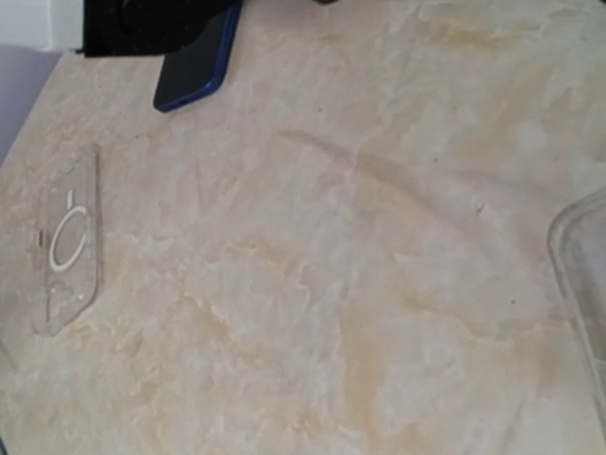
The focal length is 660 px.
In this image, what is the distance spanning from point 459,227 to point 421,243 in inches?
0.75

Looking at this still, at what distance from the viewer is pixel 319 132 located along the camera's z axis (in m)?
0.358

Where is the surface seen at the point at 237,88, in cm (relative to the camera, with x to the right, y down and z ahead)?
(-4.2, -9.1, 42.8)

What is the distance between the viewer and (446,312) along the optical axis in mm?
267

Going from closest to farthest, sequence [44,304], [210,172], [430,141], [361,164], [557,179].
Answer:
[557,179]
[430,141]
[361,164]
[210,172]
[44,304]

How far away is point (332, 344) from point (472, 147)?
0.108m

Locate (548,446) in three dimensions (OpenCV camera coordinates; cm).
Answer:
(8.6, 7.7, 21.9)

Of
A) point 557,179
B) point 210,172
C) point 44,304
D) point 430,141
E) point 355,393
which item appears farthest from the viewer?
point 44,304

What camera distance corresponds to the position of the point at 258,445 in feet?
1.003

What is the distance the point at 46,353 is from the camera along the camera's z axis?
1.537ft

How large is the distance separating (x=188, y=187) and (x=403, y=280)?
186mm

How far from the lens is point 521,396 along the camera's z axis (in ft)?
0.763

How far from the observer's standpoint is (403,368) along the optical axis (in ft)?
0.887

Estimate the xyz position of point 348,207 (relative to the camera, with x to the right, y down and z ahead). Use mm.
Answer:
(22, -10, 324)

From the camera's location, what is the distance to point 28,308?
516 mm

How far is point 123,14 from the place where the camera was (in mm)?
302

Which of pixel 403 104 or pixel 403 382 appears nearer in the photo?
pixel 403 382

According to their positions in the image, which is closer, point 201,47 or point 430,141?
point 430,141

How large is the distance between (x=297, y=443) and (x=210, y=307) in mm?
103

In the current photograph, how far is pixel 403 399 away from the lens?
0.265m

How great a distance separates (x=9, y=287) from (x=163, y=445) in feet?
0.927

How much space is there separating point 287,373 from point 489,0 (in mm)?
206

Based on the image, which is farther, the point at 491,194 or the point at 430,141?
the point at 430,141
